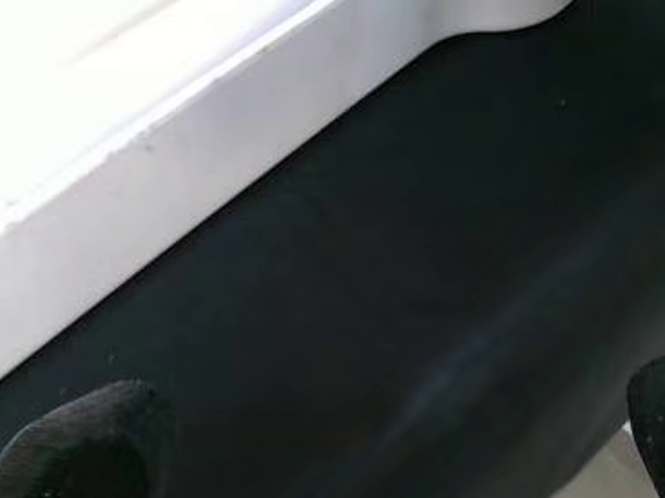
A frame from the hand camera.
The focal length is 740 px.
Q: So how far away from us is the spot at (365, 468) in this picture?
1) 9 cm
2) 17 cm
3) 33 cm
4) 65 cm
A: 2) 17 cm
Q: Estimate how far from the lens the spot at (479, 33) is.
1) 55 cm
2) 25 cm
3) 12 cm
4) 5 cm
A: 2) 25 cm
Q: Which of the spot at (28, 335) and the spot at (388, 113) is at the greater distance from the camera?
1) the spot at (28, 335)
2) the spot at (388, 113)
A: 2) the spot at (388, 113)
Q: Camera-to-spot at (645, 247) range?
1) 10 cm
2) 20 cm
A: 2) 20 cm
